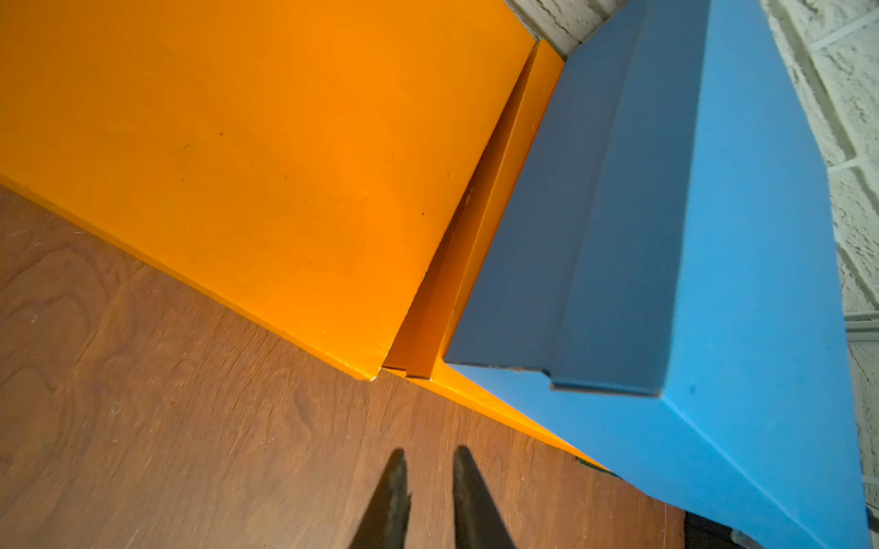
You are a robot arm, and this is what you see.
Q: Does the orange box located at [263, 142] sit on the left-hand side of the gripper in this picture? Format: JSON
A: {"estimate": true}
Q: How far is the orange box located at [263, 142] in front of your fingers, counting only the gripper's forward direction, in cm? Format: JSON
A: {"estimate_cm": 12.1}
